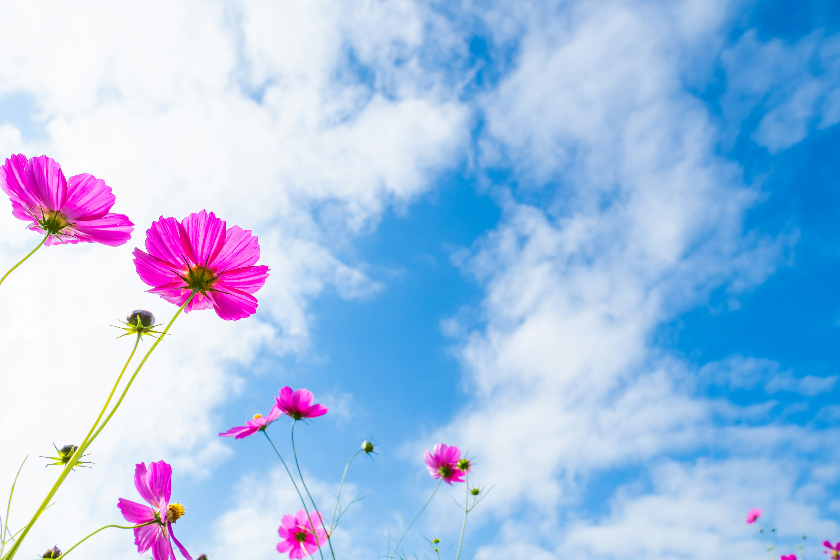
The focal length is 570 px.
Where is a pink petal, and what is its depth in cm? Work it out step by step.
Pixel: (204, 236)
Opposite edges: (202, 210), (207, 264)
Size in the image = √((207 - 202)² + (264 - 210)²) = 54 px
Actual size ≈ 3.0 cm
Depth = focal length × actual size / size in the image = 570 × 3.0 / 54 = 31.7 cm
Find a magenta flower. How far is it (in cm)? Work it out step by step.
Pixel: (202, 265)
Opposite edges: (135, 248), (261, 285)
Size in the image = √((261 - 135)² + (285 - 248)²) = 131 px
Actual size ≈ 7.3 cm
Depth = focal length × actual size / size in the image = 570 × 7.3 / 131 = 31.8 cm
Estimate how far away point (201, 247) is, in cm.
31.1
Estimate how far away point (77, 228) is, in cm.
30.5
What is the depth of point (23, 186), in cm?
28.9
